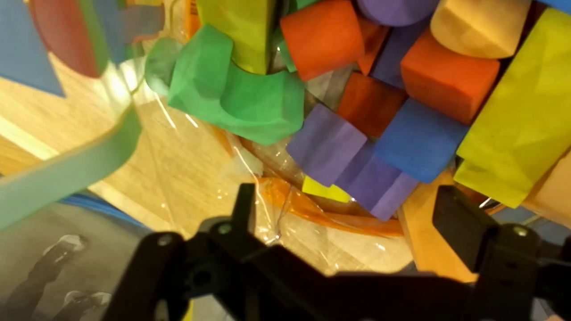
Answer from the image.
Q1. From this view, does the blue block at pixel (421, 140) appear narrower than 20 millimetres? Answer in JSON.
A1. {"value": false}

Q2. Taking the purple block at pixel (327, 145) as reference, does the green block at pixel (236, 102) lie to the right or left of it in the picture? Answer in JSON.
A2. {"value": "left"}

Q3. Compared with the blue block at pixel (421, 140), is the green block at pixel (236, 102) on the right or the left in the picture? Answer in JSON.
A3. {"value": "left"}

